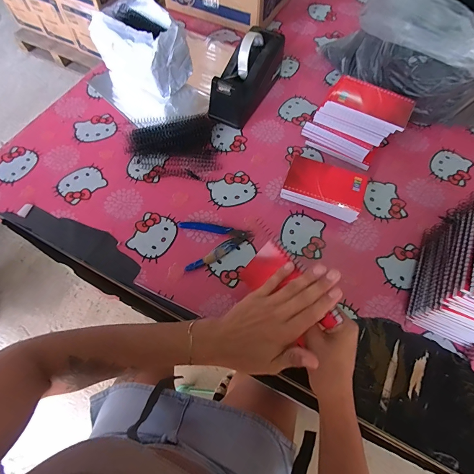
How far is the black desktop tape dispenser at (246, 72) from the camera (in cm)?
61.5
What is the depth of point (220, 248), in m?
0.50
